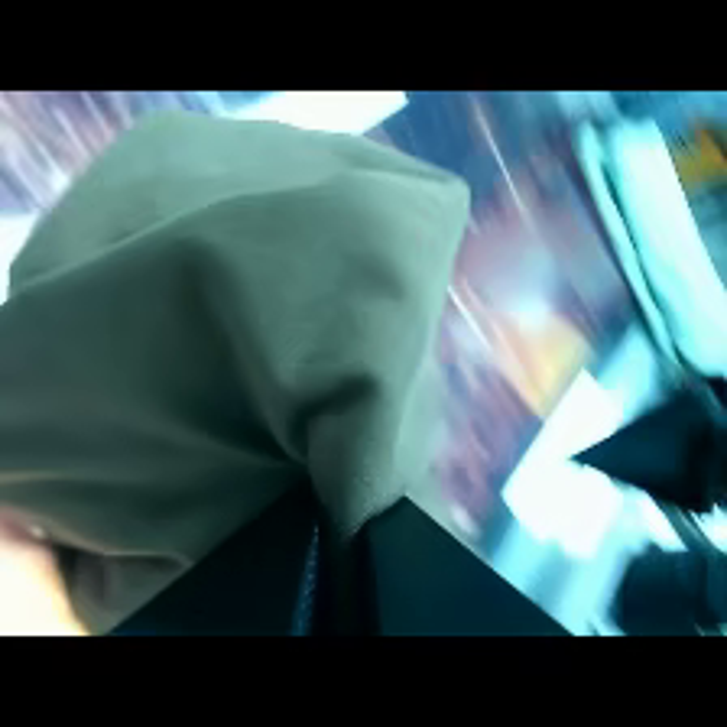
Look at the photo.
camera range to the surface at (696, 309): 0.906m
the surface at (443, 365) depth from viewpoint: 0.660m
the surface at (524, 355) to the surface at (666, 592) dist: 0.241m
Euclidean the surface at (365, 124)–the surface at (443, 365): 0.217m
